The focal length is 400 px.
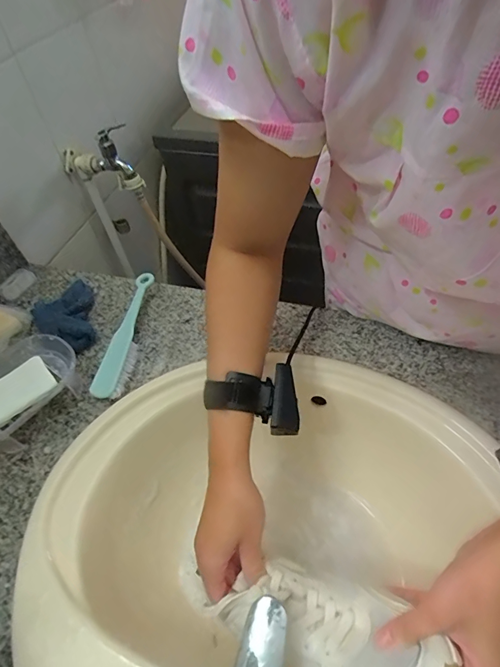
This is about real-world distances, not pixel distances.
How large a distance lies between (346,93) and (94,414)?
446 millimetres

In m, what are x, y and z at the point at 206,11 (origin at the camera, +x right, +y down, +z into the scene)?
(-0.025, -0.186, 0.231)

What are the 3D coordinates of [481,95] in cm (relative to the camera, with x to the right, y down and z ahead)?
(11.3, -11.6, 19.4)

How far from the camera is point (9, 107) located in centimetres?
65.9

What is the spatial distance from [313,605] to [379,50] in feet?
1.349

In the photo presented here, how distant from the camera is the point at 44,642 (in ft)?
1.156

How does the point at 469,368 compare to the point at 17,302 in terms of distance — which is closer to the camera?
the point at 469,368

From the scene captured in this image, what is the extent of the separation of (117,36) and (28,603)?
103.5 cm

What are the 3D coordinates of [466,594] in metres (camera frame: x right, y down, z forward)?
(0.162, 0.194, 0.298)

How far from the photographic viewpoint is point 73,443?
1.555 ft

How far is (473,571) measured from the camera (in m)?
0.307

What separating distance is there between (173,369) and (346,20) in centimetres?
42.6

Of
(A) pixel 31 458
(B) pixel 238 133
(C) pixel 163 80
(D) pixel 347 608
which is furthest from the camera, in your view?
(C) pixel 163 80

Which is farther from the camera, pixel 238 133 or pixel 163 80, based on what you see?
pixel 163 80

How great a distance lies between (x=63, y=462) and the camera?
45.9 centimetres

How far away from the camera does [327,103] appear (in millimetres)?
230

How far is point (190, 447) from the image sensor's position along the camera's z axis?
21.29 inches

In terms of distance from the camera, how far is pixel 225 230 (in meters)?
0.379

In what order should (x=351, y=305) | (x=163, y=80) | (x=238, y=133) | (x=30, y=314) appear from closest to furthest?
(x=238, y=133)
(x=351, y=305)
(x=30, y=314)
(x=163, y=80)

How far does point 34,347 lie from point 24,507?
192mm

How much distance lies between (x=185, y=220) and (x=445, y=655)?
96.2cm

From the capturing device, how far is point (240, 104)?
0.825ft

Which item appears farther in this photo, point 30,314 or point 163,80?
point 163,80
